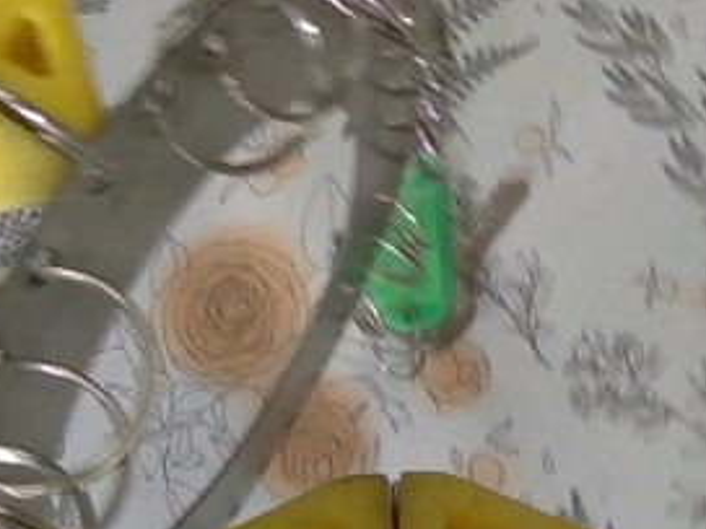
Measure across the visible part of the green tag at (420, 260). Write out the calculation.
True size ≈ 4.4 cm
Opposite edges: (398, 338), (445, 174)
Size in the image = sqrt((445 - 398)^2 + (338 - 174)^2) = 171 px
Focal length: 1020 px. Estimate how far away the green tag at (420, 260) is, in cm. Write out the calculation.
Distance from the camera = focal length * true size / size in the image = 1020 * 4.4 / 171 = 26.2 cm
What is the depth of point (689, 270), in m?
0.26
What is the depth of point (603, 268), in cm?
25.7
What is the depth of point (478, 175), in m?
0.27
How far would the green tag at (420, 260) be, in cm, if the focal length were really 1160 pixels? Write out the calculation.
Distance from the camera = focal length * true size / size in the image = 1160 * 4.4 / 171 = 29.8 cm
